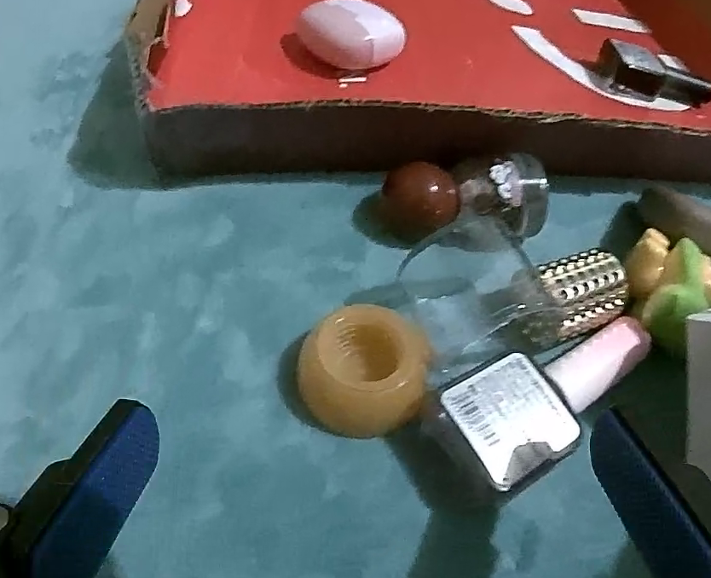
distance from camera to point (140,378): 14.4 centimeters.
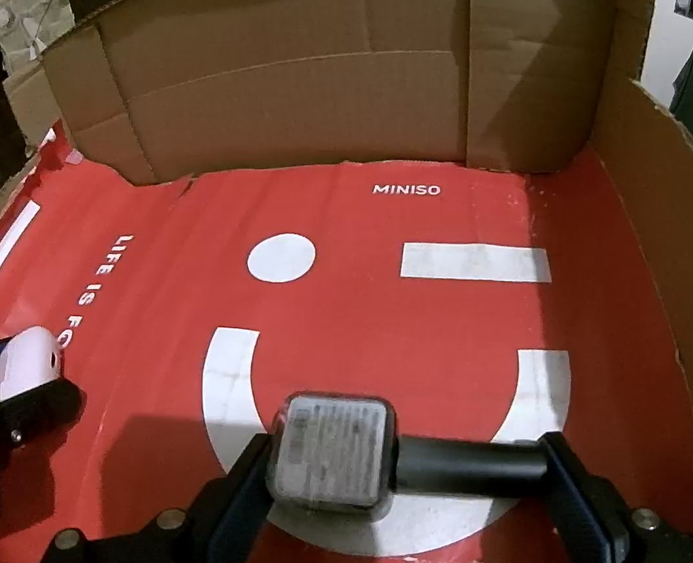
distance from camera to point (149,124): 23.0 centimeters.
